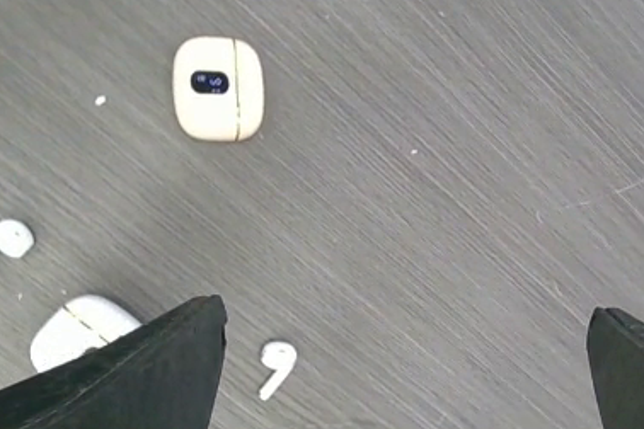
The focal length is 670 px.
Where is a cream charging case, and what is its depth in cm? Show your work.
Location: (217, 70)
Edge pixels: (218, 38), (218, 140)
Size in pixels = 140 − 38 = 102 px
Actual size ≈ 5.2 cm
Depth = focal length × actual size ÷ size in pixels = 670 × 5.2 ÷ 102 = 34.2 cm
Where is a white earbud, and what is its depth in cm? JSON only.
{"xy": [9, 237], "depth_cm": 30.5}
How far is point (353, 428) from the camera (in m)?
0.38
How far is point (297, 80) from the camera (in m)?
0.38
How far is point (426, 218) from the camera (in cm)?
40.4
